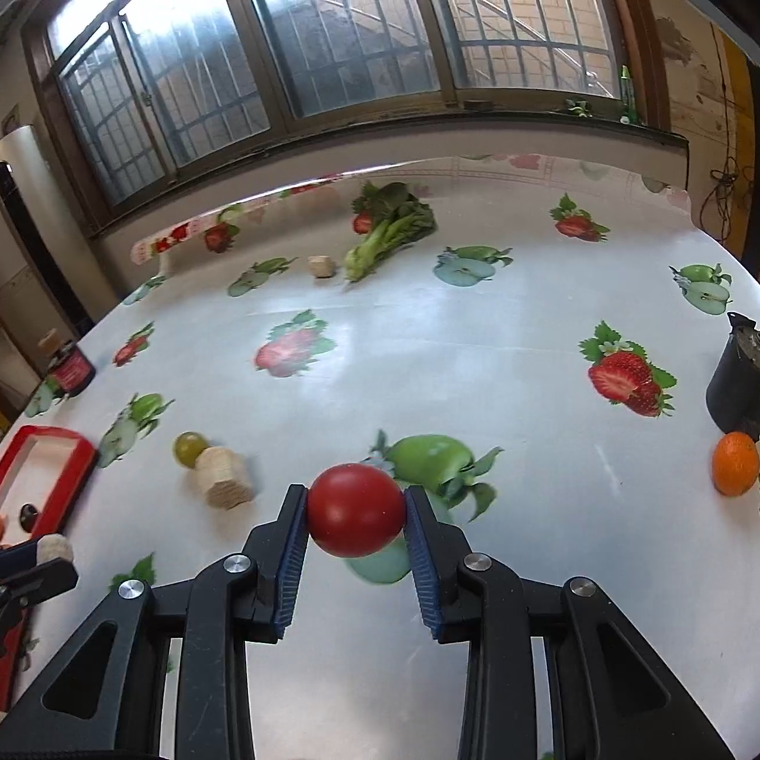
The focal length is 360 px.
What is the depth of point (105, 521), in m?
0.220
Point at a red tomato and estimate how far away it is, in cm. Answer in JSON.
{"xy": [355, 510], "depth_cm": 10.1}
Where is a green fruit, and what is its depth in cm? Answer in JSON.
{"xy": [190, 444], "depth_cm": 21.8}
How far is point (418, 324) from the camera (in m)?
0.278
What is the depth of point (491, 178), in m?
0.362
